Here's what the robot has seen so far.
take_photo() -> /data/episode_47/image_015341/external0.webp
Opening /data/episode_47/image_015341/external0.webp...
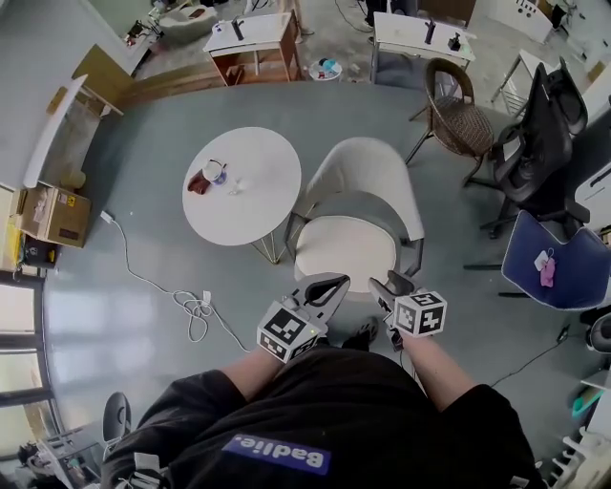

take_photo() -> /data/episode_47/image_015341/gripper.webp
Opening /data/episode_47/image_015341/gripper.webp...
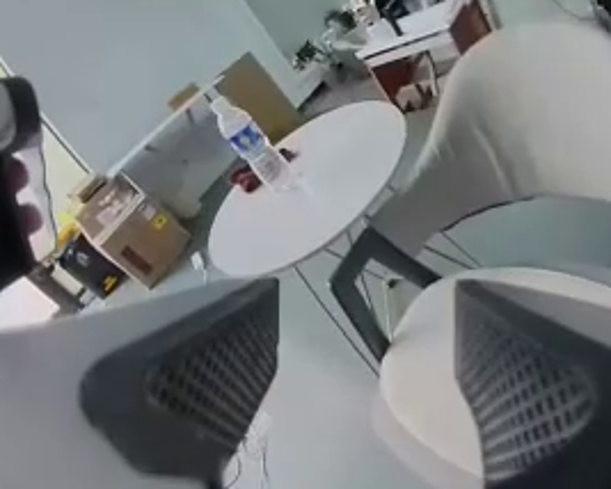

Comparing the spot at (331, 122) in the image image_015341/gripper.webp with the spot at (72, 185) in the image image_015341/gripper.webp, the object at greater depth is the spot at (72, 185) in the image image_015341/gripper.webp.
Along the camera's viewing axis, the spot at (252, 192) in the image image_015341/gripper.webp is 0.8 metres out.
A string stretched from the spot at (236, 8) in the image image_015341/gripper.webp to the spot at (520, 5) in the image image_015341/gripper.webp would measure 3.1 metres.
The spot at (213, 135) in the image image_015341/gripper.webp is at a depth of 3.1 metres.
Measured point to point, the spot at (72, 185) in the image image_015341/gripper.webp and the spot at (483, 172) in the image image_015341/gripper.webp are 3.4 metres apart.
